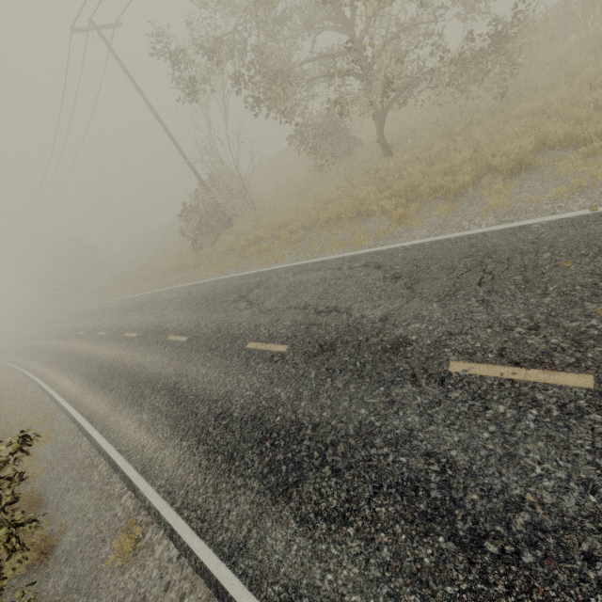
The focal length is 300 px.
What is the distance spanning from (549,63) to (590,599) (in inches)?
627

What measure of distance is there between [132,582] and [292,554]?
3.19m

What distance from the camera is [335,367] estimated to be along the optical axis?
5.58 metres

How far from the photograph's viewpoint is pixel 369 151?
53.0 ft

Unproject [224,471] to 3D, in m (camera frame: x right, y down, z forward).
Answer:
(-1.34, 2.98, 5.26)

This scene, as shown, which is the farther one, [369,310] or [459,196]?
[459,196]

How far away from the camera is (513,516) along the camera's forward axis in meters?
2.90

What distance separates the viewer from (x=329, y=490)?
404cm

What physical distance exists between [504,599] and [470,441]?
4.41 feet

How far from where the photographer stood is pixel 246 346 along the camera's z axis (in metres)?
7.80

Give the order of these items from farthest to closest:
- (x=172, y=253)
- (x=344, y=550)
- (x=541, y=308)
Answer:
(x=172, y=253)
(x=541, y=308)
(x=344, y=550)

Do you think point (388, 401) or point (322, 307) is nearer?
point (388, 401)

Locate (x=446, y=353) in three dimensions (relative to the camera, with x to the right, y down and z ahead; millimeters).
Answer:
(2203, 791, 4562)

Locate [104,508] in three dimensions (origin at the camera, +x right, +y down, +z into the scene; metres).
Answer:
(-4.29, 4.53, 6.58)

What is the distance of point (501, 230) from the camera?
6074 millimetres

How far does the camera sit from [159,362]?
10086 mm

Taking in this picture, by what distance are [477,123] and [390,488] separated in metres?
12.8

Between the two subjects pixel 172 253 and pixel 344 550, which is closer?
pixel 344 550

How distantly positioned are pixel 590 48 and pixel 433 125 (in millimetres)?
5053

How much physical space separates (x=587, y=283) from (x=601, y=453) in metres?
2.44

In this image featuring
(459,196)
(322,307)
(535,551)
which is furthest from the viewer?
(459,196)

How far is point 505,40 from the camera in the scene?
953cm

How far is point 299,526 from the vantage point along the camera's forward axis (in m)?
3.93
